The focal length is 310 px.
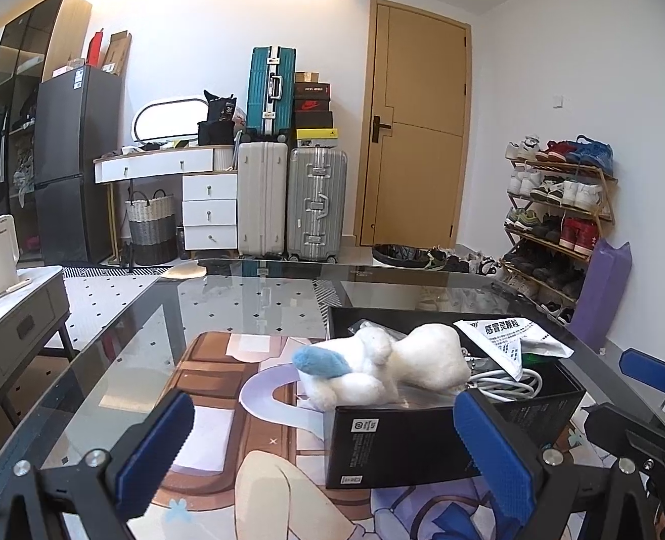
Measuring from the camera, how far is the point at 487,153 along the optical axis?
2148 mm

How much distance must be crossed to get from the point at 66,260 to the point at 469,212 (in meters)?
3.189

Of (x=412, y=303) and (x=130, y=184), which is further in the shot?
(x=130, y=184)

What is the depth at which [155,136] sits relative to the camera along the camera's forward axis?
6.054ft

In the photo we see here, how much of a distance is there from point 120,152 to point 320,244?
149.0 centimetres

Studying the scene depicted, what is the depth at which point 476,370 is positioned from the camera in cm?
19.3

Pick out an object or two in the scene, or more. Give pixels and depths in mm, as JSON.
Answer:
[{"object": "white plush toy", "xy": [380, 365], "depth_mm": 129}, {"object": "open black box", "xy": [403, 444], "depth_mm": 145}]

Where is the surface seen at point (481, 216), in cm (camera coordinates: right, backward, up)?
(120.6, -230.7, 45.3)

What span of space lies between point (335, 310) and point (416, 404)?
0.111m

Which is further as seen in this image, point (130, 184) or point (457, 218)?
point (457, 218)

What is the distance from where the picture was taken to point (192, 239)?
1820mm

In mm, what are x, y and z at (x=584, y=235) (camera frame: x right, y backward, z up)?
(1193, -1109, 199)

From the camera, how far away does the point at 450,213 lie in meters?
2.577

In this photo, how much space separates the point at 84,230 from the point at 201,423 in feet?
6.973

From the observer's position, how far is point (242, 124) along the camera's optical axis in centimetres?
175.8

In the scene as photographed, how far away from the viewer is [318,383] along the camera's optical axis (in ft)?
0.408

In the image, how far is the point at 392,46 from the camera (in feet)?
6.515

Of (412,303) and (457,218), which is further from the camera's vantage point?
(457,218)
